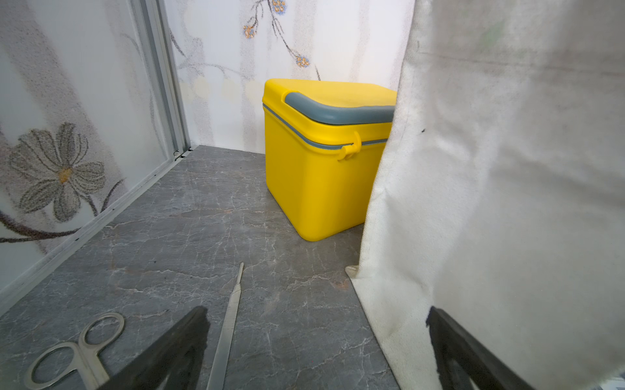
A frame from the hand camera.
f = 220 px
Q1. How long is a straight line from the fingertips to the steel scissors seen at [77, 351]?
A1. About 19.1cm.

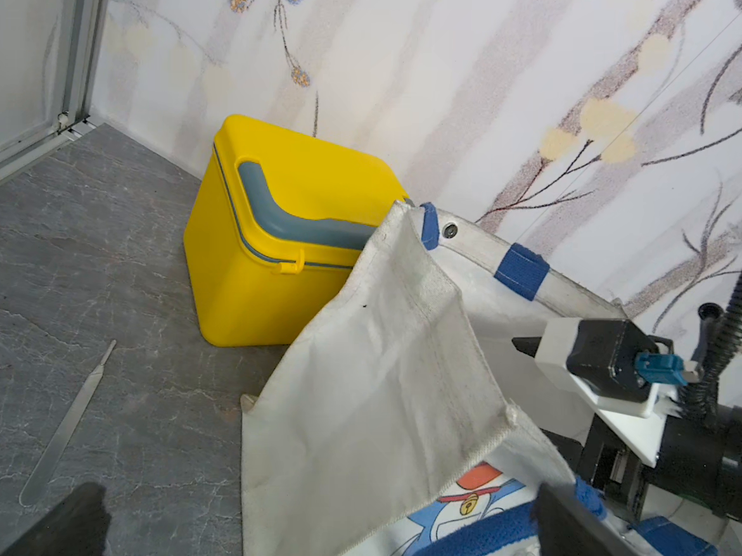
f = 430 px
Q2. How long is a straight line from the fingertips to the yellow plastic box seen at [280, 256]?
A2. About 23.8cm.

